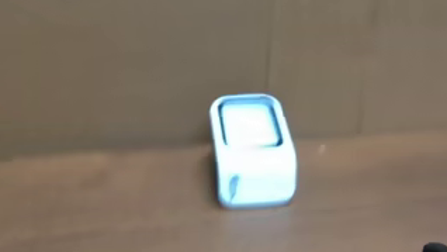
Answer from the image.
The camera is separated from pixel (x=238, y=28) by 60 centimetres.
Pixel (x=291, y=27) lies at roughly 61 centimetres from the camera.
The distance from the camera to pixel (x=301, y=63) is 64 centimetres.
The range from the camera to pixel (x=69, y=180) is 58 centimetres.
Going straight from pixel (x=118, y=144) to pixel (x=238, y=28) covers 24 centimetres.
Pixel (x=301, y=63) lies at a distance from pixel (x=69, y=180) of about 35 centimetres.
Pixel (x=10, y=97) is at a depth of 60 centimetres.
From the viewpoint of this photo, pixel (x=249, y=62) is 62 centimetres away.
